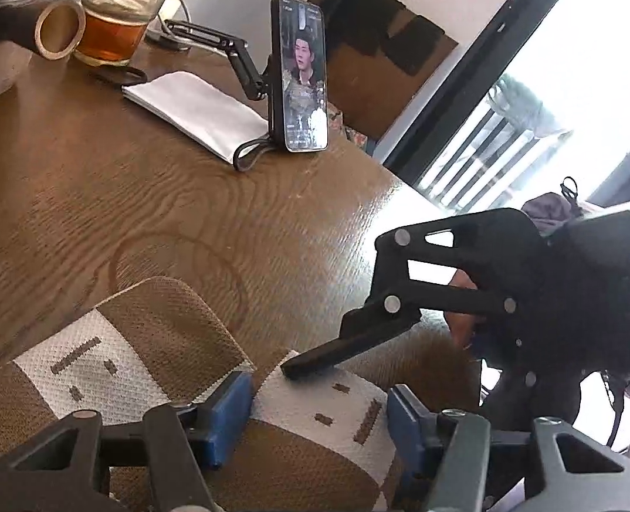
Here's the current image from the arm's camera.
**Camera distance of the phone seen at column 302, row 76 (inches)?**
14.6 in.

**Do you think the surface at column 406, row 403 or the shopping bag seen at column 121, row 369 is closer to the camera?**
The surface at column 406, row 403.

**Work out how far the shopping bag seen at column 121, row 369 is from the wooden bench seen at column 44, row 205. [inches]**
4.2 in.

